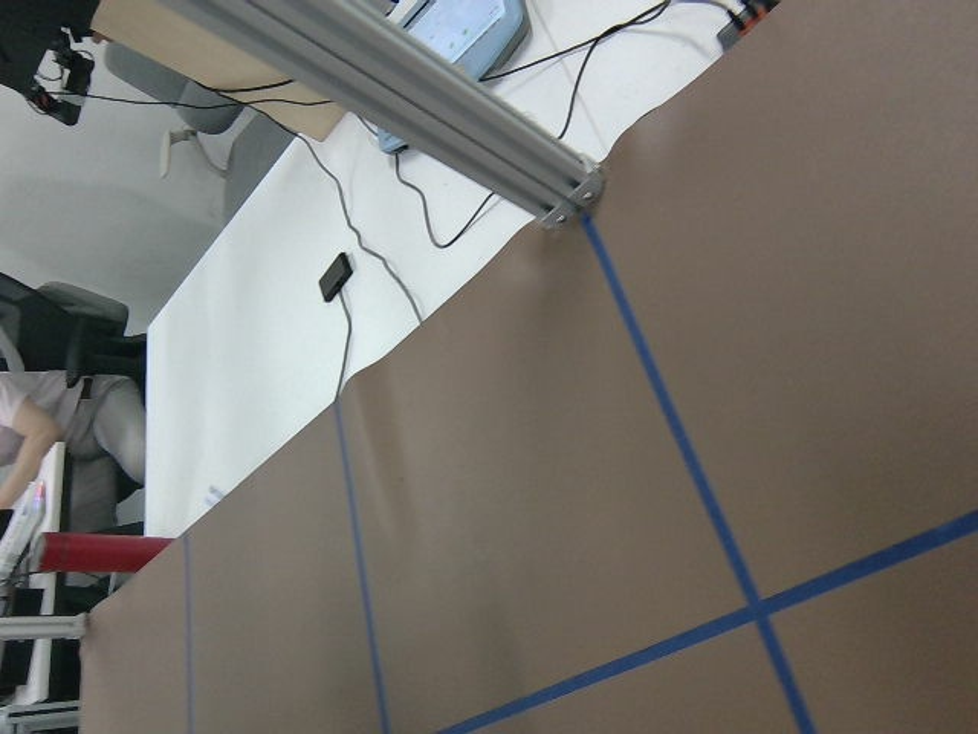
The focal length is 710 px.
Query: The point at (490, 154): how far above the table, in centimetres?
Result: Approx. 12.4 centimeters
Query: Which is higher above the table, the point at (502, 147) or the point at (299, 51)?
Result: The point at (299, 51)
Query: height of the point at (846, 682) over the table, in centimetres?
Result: Approx. 0.0 centimeters
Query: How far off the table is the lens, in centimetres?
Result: Approx. 48.6 centimeters
